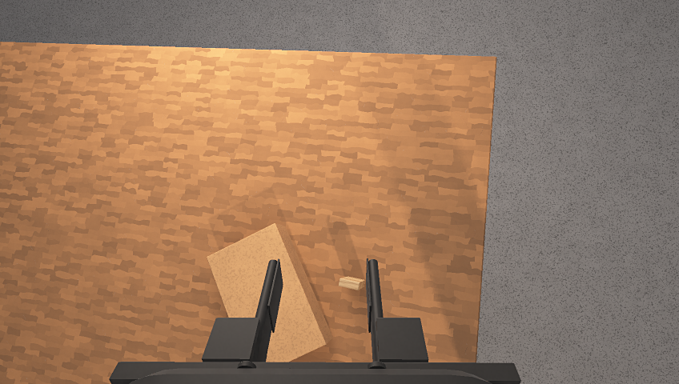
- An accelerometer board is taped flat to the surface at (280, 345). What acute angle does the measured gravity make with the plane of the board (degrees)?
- About 90 deg.
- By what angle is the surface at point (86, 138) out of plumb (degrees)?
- About 90 deg.
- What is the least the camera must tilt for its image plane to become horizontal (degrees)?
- About 14 deg.
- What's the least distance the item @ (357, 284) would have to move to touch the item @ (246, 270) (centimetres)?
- About 5 centimeters.
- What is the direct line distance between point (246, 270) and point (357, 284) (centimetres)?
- About 17 centimeters.
